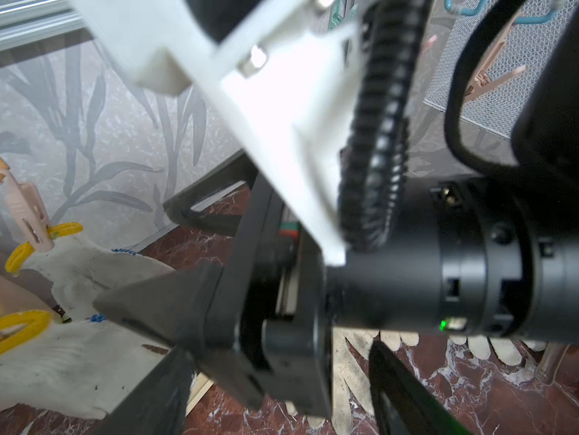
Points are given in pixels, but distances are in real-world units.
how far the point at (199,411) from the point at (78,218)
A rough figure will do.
approximately 39 cm

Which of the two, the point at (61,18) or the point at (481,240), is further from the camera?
the point at (61,18)

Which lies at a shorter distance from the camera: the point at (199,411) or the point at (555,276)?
the point at (555,276)

